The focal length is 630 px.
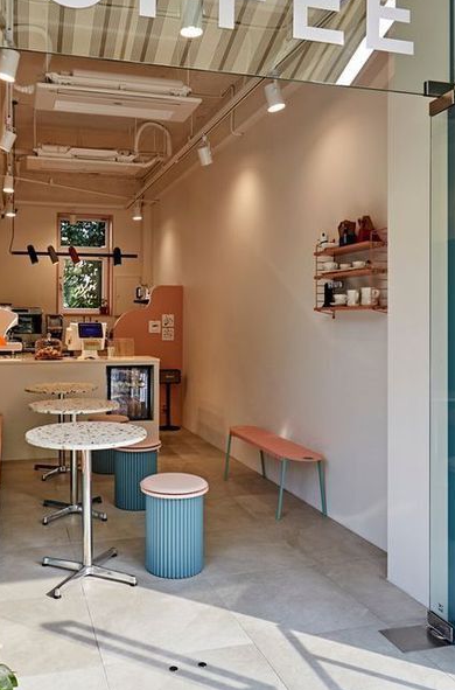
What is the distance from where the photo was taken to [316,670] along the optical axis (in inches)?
114

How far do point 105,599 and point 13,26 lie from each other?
2917 mm

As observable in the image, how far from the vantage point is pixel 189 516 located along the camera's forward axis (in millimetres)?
3845

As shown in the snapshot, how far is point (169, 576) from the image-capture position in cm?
382

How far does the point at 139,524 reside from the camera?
15.8ft

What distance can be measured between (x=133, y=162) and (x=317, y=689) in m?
6.03

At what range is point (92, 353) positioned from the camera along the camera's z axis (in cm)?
725

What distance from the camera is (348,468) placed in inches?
192

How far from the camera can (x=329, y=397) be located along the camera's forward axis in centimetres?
514

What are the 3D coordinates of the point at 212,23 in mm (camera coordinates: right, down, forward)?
(-65, -1376, 2593)

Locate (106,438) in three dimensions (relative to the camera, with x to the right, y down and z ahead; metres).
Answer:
(-0.71, 0.53, 3.62)

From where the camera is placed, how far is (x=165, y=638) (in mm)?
3120

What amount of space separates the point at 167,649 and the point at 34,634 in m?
0.65

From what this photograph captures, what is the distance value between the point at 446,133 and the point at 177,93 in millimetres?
2693

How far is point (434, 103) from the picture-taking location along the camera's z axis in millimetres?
3165

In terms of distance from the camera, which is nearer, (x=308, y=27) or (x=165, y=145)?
(x=308, y=27)

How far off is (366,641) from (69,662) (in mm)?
1404

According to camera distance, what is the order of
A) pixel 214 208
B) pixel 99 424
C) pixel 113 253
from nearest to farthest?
pixel 99 424 → pixel 214 208 → pixel 113 253

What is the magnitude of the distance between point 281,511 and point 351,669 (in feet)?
7.26

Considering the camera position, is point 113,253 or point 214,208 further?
point 113,253

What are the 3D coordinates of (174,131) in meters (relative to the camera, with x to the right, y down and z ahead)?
(-0.70, -2.76, 7.86)

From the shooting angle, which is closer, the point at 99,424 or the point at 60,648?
the point at 60,648

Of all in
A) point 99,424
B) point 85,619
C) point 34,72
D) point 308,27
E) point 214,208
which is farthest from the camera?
point 214,208
